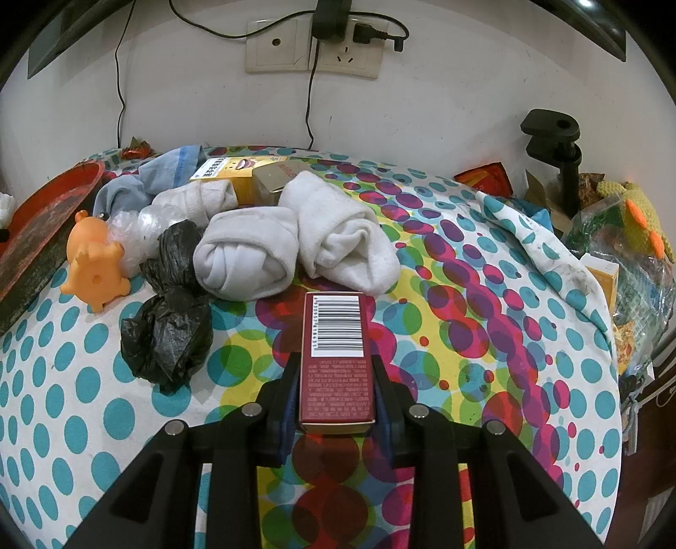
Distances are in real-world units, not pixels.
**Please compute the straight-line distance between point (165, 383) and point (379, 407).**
They're about 10.0 centimetres apart.

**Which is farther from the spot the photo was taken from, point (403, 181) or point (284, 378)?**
The more distant is point (403, 181).

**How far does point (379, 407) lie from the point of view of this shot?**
Close to 8.4 centimetres.

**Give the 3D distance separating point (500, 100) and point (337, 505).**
roughly 41.3 centimetres

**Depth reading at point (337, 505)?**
About 8.5 centimetres from the camera.

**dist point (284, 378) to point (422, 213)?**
Around 21.0 centimetres, point to point.

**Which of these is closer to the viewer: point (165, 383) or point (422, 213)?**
Point (165, 383) sits closer.

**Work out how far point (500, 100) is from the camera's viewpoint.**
Depth: 20.7 centimetres.

